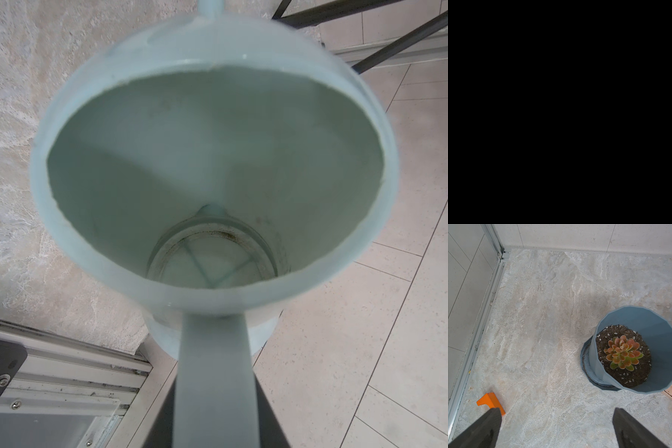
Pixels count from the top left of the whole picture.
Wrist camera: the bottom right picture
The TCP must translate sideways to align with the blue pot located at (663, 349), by 195 mm right.
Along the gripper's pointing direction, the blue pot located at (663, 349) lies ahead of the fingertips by 133 mm.
